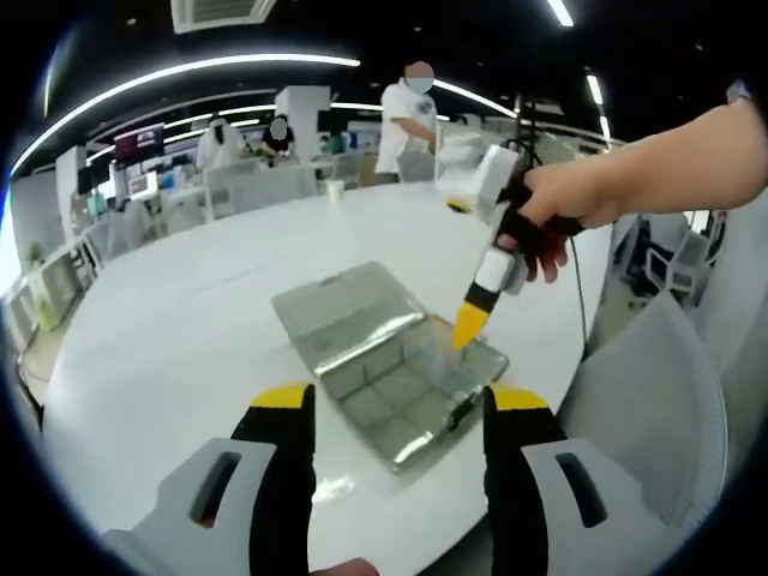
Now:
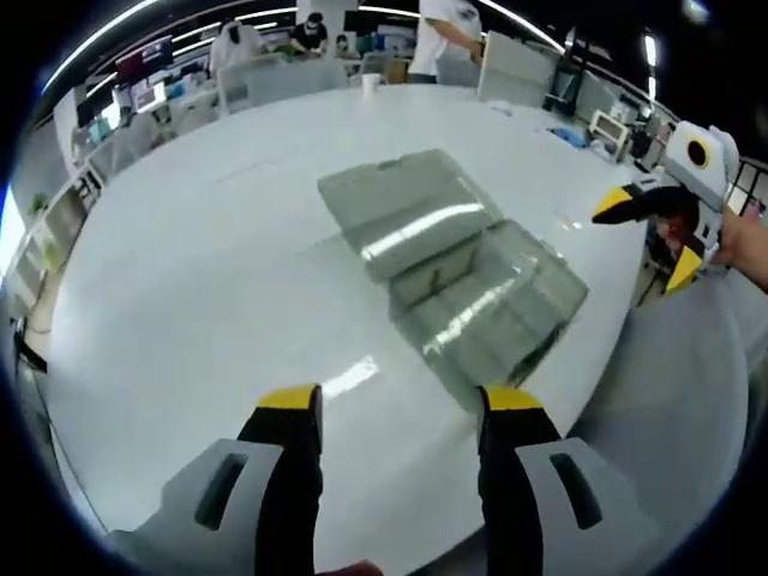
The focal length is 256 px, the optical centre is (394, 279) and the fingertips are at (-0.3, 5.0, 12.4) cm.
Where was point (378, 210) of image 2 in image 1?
[320, 321]
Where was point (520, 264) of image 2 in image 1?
[445, 350]
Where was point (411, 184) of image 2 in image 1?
[348, 295]
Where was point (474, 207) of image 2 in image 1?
[403, 307]
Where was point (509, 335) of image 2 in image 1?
[436, 411]
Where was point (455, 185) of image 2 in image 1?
[387, 292]
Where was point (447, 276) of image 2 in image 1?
[379, 369]
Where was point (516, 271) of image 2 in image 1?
[442, 357]
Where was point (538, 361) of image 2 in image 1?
[466, 431]
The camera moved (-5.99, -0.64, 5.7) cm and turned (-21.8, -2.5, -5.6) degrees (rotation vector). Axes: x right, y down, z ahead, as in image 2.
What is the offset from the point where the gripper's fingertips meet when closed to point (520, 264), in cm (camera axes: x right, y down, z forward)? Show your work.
Match in image 1: (445, 350)
Lens distortion: too large to triangulate
Depth ~ 22.7 cm
Right of the camera ~ 12.2 cm
Down from the camera ~ -1.4 cm
From the fingertips = (right, down, depth) - fingertips = (12.2, -1.4, 22.7) - (-0.3, 5.0, 12.4) = (12.5, -6.4, 10.3) cm
Between the fingers? no
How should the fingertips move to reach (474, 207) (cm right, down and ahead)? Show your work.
Match in image 1: (403, 307)
Lens distortion: too large to triangulate
Depth ~ 26.4 cm
Right of the camera ~ 8.9 cm
Down from the camera ~ -7.9 cm
From the fingertips = (right, down, depth) - fingertips = (8.9, -7.9, 26.4) - (-0.3, 5.0, 12.4) = (9.2, -12.9, 14.0) cm
Between the fingers? no
